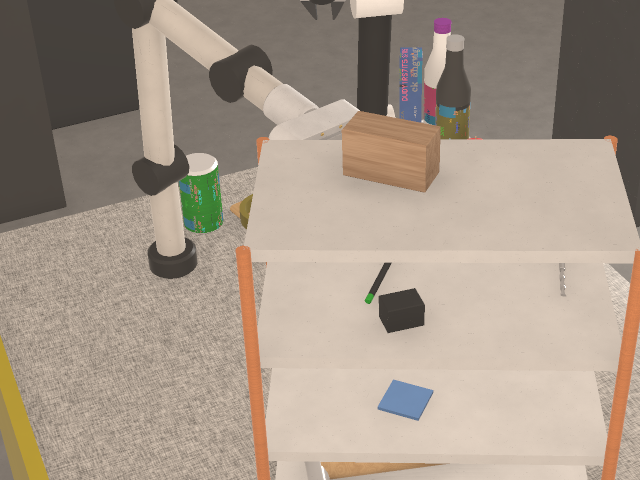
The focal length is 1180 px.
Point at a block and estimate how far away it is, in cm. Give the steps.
Pixel: (401, 310)
Edges: (379, 315), (424, 305)
Span in the image = sqrt((424 - 379)^2 + (315 - 305)^2) = 46 px
True span: about 5.1 cm
Depth = focal length * true span / span in the image = 1180 * 5.1 / 46 = 130.8 cm
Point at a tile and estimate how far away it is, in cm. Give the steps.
Pixel: (405, 400)
Edges: (385, 394), (426, 405)
Span in the image = sqrt((426 - 385)^2 + (405 - 394)^2) = 42 px
True span: about 5.1 cm
Depth = focal length * true span / span in the image = 1180 * 5.1 / 42 = 143.3 cm
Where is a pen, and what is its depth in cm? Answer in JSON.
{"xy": [377, 282], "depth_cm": 132.7}
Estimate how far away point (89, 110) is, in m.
3.636
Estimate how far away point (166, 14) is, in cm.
157.4
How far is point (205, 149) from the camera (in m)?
3.495
